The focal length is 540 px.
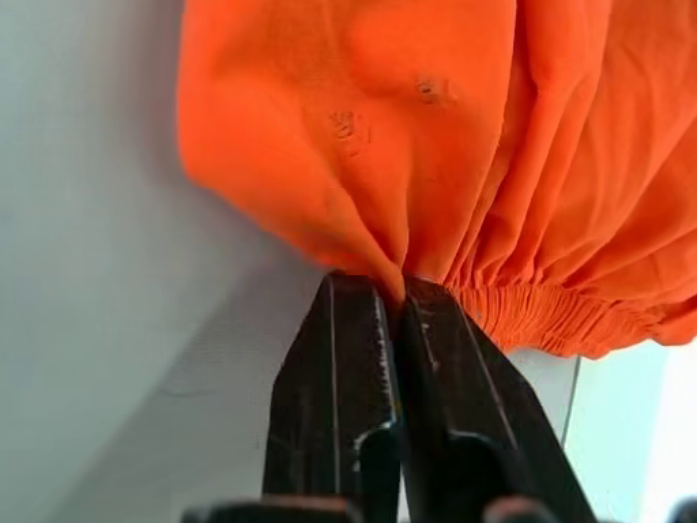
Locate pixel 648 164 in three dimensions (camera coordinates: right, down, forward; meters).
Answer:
(0.071, -0.023, 0.126)

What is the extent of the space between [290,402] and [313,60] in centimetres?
5.0

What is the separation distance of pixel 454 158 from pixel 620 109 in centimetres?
5.4

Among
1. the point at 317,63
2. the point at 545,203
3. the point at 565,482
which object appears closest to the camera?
the point at 565,482

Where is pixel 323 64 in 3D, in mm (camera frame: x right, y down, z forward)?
(-4, -30, 81)

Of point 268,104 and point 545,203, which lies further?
point 545,203

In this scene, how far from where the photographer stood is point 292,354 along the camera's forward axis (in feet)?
0.228

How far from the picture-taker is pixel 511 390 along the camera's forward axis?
0.217 feet

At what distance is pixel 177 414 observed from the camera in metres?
0.090

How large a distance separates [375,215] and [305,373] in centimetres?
3.0

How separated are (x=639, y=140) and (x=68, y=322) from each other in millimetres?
123

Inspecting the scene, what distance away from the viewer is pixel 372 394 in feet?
0.203

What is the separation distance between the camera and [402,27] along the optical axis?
0.271 feet

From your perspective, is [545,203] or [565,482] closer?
[565,482]

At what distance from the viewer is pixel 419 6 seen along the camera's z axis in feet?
0.271

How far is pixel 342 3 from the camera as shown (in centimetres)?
7.9

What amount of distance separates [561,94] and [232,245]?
2.71 inches

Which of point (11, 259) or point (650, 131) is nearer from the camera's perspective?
point (11, 259)

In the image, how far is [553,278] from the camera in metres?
0.123

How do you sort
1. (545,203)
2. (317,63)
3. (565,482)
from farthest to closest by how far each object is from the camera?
(545,203) > (317,63) > (565,482)

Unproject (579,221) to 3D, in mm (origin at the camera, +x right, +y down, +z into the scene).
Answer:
(50, -9, 118)

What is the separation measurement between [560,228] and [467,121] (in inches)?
1.61

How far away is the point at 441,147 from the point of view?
9.0 centimetres
